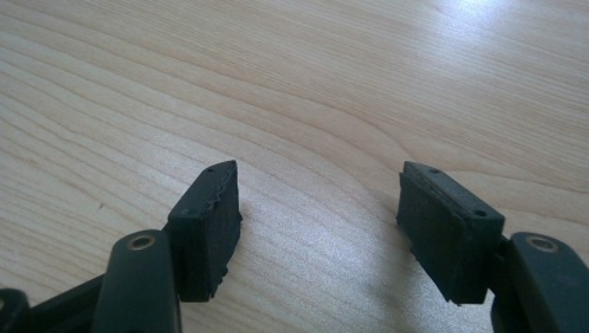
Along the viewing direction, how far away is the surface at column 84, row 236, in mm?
106 millimetres

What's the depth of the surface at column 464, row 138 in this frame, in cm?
12.8 centimetres

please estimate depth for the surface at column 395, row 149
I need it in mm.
125 millimetres

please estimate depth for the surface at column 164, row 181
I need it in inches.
4.6 inches

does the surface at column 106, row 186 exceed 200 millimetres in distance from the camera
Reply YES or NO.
NO

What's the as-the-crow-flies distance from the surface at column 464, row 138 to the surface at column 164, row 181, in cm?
12.5 centimetres

